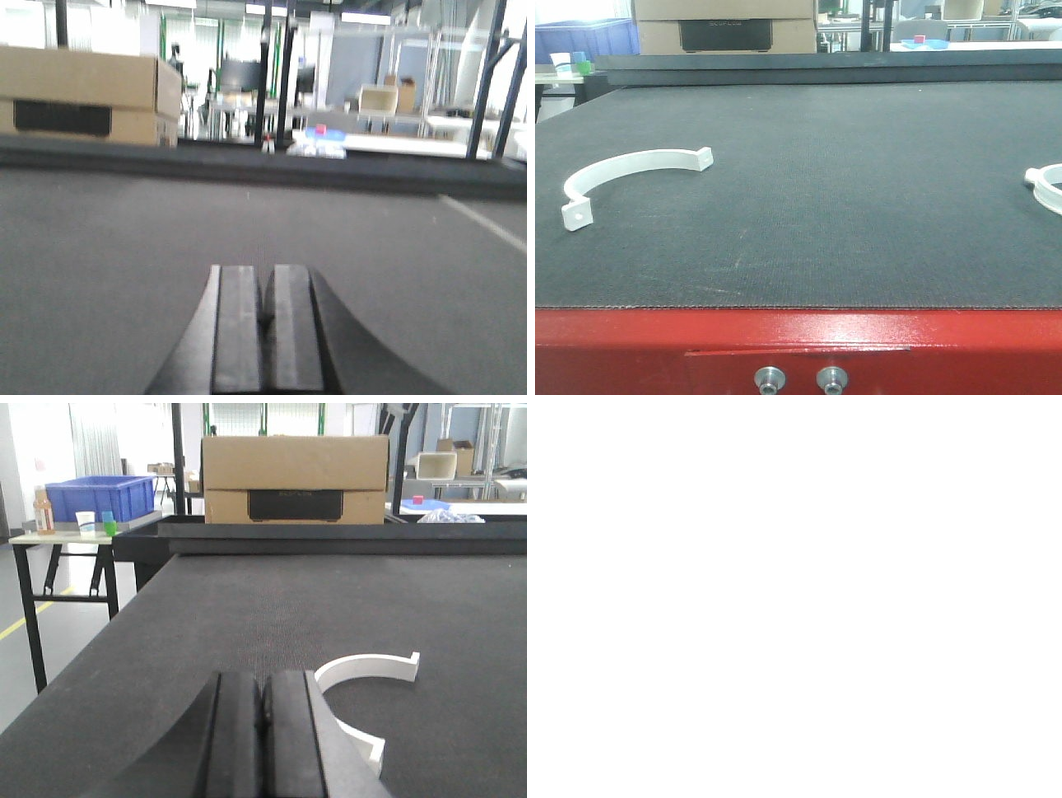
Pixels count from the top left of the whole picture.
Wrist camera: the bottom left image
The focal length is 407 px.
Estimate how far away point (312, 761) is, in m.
0.077
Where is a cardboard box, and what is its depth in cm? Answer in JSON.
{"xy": [295, 478], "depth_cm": 101.0}
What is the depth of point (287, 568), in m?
0.916
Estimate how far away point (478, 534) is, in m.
1.014
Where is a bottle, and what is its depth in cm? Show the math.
Location: (42, 510)
Endpoints: (39, 486), (45, 532)
Apparent size = sqrt((45 - 39)^2 + (532 - 486)^2) = 46 px
Physical size: about 16.5 cm
Depth = focal length * physical size / apparent size = 407 * 16.5 / 46 = 146.0 cm
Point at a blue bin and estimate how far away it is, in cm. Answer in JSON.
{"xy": [99, 496], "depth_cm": 158.0}
